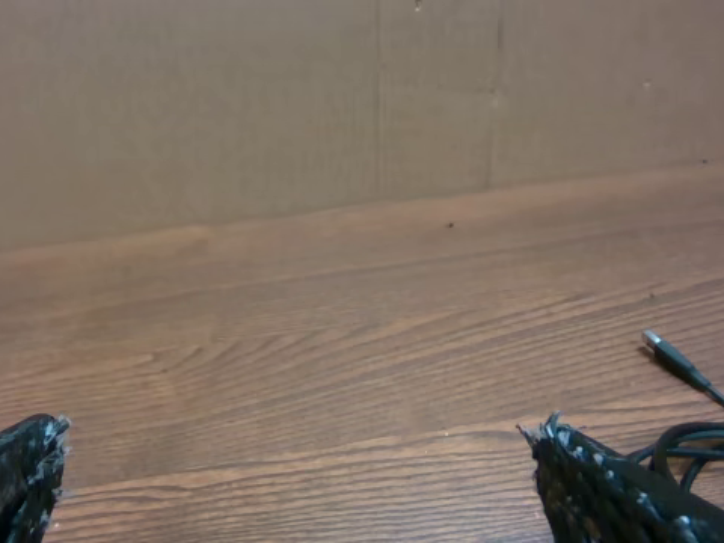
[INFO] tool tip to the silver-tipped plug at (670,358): 344 millimetres.
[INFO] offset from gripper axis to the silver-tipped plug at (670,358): Right 248 millimetres, then down 125 millimetres.
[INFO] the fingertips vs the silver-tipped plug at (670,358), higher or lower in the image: Lower.
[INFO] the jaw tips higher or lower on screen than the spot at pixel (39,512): Higher.
